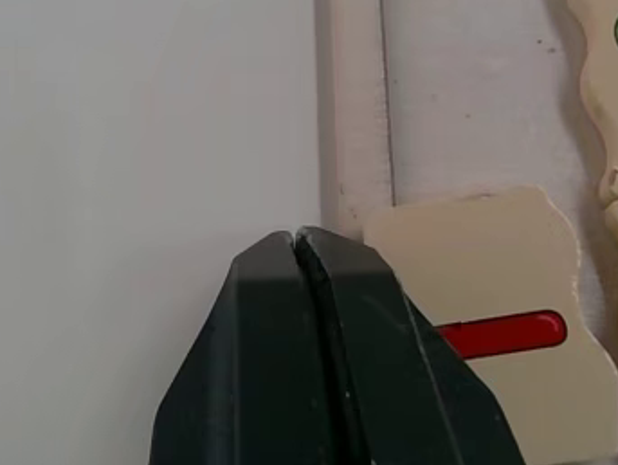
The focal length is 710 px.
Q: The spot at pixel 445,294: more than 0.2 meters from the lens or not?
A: no
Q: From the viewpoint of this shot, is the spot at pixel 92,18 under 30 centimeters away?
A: yes
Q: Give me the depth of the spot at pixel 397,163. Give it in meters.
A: 0.108 meters or so.
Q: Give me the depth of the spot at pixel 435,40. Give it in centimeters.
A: Roughly 11.3 centimeters.
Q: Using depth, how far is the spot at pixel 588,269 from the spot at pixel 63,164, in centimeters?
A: Around 8.2 centimeters.
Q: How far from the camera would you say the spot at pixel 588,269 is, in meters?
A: Maybe 0.099 meters.
